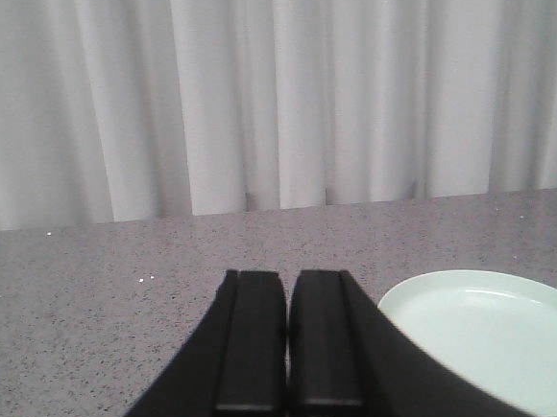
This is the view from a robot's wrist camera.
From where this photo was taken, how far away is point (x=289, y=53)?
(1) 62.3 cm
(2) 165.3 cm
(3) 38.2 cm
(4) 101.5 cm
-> 1
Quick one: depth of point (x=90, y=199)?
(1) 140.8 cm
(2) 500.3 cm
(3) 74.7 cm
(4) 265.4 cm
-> 3
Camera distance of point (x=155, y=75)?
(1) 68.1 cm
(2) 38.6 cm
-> 1
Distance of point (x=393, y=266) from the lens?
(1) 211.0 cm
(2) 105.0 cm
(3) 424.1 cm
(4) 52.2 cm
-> 4
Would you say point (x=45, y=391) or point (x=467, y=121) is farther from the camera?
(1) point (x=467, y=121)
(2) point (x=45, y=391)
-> 1
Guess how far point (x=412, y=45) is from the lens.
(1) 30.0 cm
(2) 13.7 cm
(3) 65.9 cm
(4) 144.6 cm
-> 3
